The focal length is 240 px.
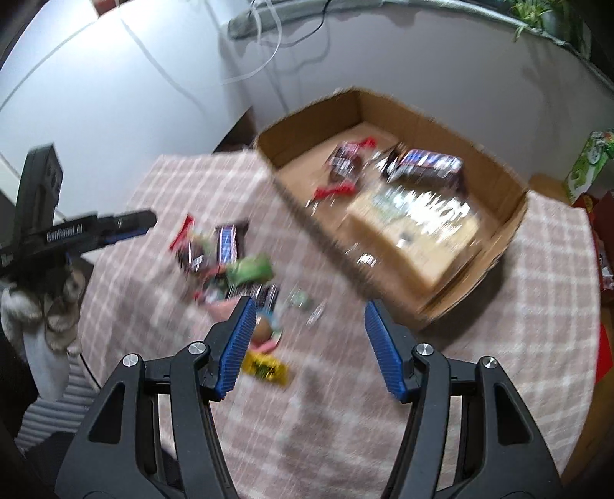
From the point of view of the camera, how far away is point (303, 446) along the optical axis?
0.479 ft

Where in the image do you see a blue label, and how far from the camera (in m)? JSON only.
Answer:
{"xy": [426, 165], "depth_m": 0.180}

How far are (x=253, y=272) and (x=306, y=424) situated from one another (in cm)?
15.0

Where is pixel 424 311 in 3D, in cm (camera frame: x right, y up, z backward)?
(9.4, -5.6, -17.0)

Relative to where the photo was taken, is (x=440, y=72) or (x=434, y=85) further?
(x=434, y=85)

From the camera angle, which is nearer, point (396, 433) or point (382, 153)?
point (396, 433)

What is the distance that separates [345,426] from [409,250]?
0.15 meters

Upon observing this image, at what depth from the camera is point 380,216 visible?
19.5 centimetres

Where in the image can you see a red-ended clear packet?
(344, 169)

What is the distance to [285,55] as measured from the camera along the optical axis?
502 mm

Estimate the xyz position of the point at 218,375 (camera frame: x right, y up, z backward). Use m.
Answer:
(-0.030, -0.044, -0.065)

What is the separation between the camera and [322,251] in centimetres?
23.5

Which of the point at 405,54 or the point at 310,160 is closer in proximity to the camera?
the point at 310,160

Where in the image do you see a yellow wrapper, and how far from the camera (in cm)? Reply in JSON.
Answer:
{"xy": [265, 369], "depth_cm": 17.7}

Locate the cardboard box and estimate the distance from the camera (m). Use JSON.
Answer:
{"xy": [510, 227], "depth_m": 0.150}

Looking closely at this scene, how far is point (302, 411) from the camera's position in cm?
16.3

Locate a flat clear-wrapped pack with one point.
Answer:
[418, 215]

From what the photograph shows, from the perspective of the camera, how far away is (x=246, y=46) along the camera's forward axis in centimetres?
49.0

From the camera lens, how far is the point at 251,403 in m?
0.17

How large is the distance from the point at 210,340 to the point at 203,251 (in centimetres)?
16.9

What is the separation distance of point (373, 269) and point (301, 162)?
170 mm

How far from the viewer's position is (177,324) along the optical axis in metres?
0.23
